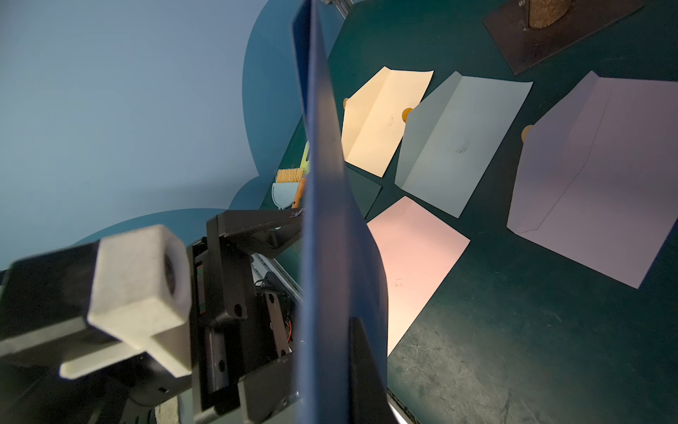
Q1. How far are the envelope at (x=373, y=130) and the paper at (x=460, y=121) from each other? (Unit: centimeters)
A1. 17.7 centimeters.

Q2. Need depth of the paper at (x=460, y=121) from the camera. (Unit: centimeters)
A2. 41.1 centimeters.

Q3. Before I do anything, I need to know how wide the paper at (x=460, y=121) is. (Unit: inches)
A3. 5.6 inches.

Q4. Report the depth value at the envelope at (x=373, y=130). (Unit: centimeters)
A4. 52.6 centimeters.

